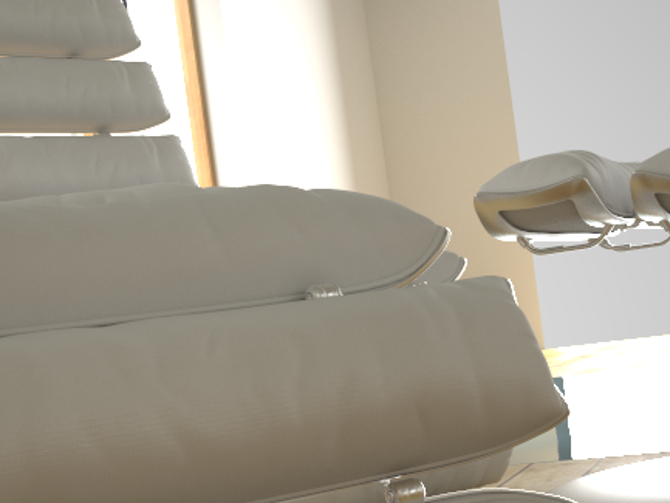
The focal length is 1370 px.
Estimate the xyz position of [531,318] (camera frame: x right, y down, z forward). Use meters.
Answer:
(1.05, 0.36, 7.44)

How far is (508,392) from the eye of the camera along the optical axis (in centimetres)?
97

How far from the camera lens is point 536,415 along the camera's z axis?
0.99 m

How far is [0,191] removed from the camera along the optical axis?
2211 millimetres

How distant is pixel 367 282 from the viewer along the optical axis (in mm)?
1062

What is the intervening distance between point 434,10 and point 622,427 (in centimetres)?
514

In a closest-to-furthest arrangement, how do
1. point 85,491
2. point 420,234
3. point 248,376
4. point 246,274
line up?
point 85,491
point 248,376
point 246,274
point 420,234

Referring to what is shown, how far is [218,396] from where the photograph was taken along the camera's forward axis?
2.73 feet

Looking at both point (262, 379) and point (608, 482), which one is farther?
point (608, 482)

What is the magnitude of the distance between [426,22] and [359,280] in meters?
6.72

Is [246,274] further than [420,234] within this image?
No

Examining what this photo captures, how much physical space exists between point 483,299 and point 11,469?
0.39 m

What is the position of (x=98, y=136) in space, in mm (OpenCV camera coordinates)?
(-416, -201, 2401)

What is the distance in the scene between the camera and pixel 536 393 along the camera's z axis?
0.99m

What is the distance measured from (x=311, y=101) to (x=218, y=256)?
5.73 metres

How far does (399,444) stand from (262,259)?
179mm

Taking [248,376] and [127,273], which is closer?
[248,376]

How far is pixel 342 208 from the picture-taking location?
1.07 metres

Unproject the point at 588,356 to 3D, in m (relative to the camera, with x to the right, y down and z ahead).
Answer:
(1.09, 0.46, 5.96)

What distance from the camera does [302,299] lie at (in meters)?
1.02

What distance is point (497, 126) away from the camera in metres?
7.51

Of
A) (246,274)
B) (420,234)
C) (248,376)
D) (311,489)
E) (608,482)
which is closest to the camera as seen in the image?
(248,376)

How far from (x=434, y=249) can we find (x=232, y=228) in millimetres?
183
